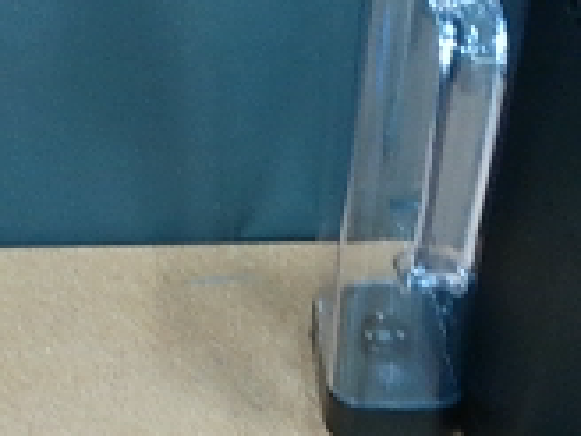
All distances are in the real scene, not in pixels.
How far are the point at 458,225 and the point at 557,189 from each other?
0.046 m

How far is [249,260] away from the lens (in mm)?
775

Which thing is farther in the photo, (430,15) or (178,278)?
(178,278)

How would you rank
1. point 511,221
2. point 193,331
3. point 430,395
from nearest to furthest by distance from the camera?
point 511,221 → point 430,395 → point 193,331

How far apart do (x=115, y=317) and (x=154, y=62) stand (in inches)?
6.90

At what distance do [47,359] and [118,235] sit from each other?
0.151m

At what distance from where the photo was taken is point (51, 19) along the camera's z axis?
0.710m

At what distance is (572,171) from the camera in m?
0.466

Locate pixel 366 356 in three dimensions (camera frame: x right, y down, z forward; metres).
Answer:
(0.042, 0.076, 0.600)

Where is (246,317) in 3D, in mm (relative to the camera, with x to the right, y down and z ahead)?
(-29, 66, 720)

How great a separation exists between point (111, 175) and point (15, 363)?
0.168 metres

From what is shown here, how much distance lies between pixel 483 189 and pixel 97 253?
362mm

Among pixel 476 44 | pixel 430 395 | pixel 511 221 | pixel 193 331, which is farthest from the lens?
pixel 193 331

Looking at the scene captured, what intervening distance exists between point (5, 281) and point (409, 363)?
295mm

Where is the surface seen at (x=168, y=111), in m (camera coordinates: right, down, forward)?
(-0.085, -0.074, 0.754)

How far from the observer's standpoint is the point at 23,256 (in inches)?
30.00

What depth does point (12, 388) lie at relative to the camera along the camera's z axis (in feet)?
2.122

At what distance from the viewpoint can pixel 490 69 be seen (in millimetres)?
456

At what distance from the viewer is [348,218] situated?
54.3 centimetres

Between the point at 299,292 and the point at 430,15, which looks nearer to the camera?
the point at 430,15

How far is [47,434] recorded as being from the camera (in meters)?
0.617

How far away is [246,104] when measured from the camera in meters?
0.759

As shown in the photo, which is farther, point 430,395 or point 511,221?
point 430,395
